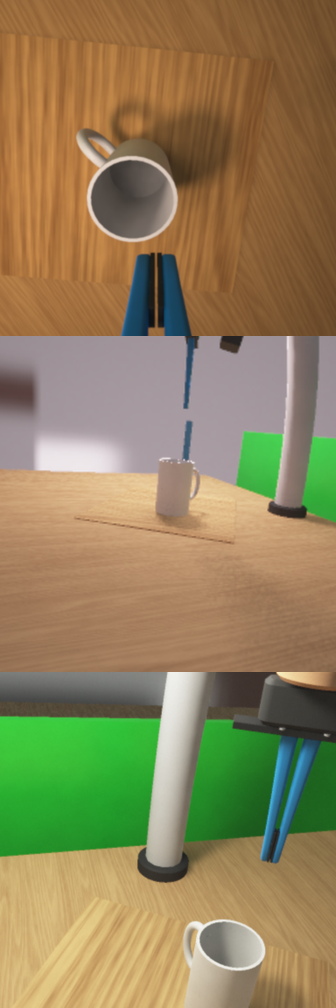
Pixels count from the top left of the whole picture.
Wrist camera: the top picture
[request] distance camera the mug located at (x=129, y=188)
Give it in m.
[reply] I'd estimate 0.336 m.
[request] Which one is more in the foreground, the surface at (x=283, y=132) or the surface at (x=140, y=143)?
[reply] Going with the surface at (x=140, y=143).
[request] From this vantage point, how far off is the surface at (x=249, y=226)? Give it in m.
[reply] Close to 0.363 m.
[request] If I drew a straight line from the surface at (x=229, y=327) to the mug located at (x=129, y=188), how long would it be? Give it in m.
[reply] 0.244 m or so.
